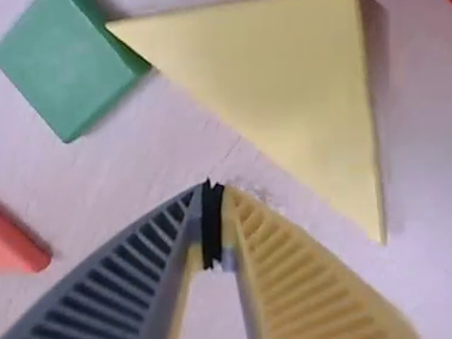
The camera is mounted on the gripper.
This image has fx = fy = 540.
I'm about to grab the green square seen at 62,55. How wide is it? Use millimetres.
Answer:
Looks like 37 mm.
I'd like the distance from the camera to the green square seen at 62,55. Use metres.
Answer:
The green square seen at 62,55 sits about 0.157 m away.
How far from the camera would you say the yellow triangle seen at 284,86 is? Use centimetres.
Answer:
14.8 cm, roughly.
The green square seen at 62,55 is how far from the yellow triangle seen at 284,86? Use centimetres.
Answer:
About 6.5 cm apart.
